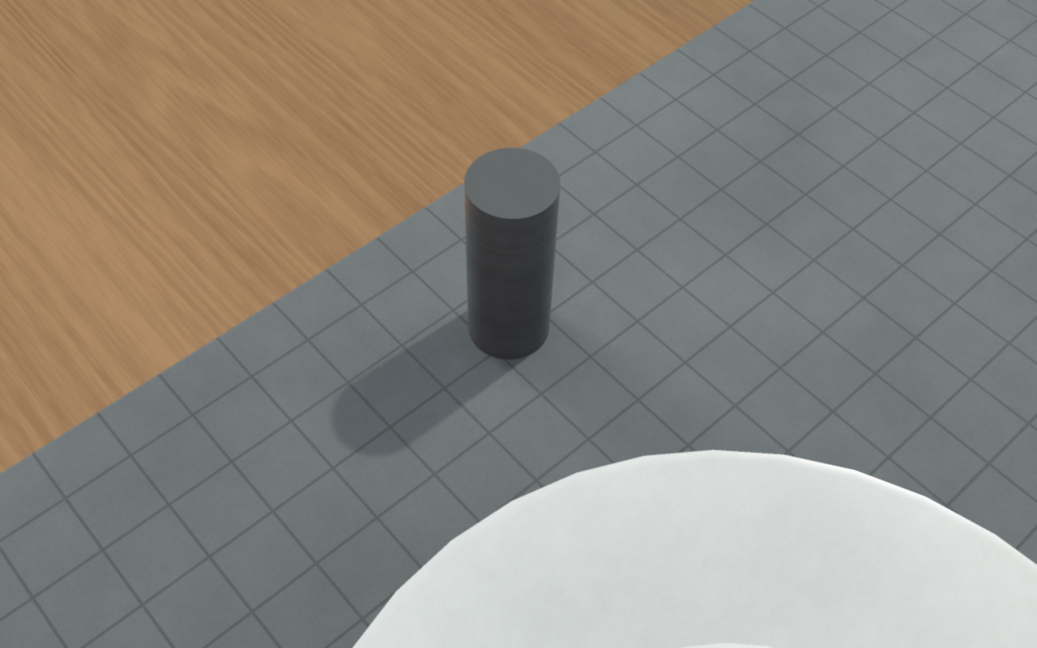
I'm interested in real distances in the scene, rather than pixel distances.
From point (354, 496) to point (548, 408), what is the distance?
0.06m

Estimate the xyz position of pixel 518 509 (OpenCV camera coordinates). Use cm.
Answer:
(0.0, 4.6, 27.4)

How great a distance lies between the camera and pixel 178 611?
27.9cm

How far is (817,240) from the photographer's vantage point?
1.161ft

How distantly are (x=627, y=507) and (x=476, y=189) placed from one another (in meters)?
0.09

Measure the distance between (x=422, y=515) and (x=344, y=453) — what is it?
2.9 cm

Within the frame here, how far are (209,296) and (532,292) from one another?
85.7 centimetres

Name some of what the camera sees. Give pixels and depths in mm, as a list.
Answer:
- cylinder (510, 250): 284 mm

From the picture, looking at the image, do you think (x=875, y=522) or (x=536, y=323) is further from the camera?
(x=536, y=323)

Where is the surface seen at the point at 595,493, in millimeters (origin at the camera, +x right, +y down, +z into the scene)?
(19, 43, 278)

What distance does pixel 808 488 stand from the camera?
0.922 feet

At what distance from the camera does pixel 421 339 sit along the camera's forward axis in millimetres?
328

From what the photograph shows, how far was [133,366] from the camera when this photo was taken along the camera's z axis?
1.05 meters

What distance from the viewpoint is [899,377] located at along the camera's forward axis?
1.064ft

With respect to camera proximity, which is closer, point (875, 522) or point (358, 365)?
point (875, 522)

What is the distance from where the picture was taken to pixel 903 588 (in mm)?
272

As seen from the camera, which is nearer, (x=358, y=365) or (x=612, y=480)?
(x=612, y=480)

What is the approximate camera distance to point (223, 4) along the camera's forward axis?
4.459ft
